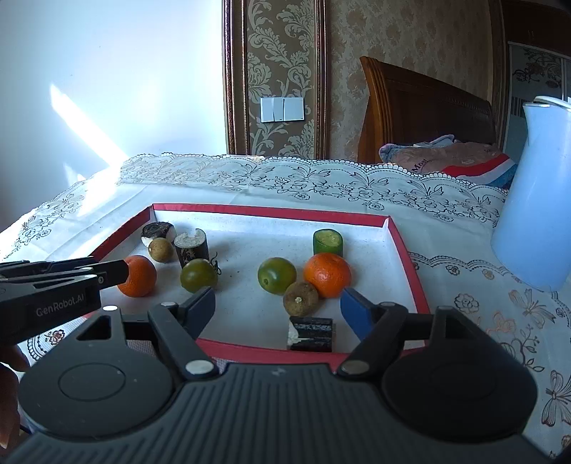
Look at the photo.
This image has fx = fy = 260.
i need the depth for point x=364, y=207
389 millimeters.

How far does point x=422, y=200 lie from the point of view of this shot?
421 millimeters.

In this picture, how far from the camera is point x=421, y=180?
491 millimeters.

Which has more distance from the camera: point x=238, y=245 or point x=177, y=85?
Point x=177, y=85.

